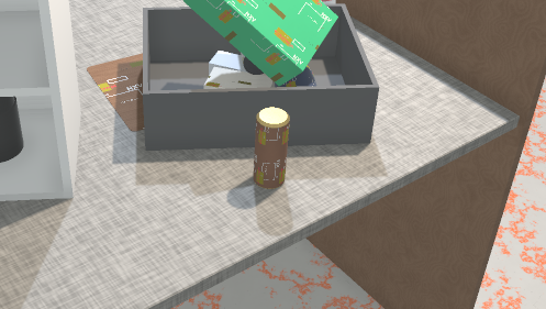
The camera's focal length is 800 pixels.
Question: Depth reading at the can at (x=270, y=147) (m)? Leave out the unit.
Answer: 1.28

Question: How far away from the viewer does the box at (x=262, y=9) sit (m)? Leave out the unit.
Answer: 1.35

Question: Distance of the point at (x=210, y=118) from the lens (m)? Leave out the unit.
Answer: 1.37

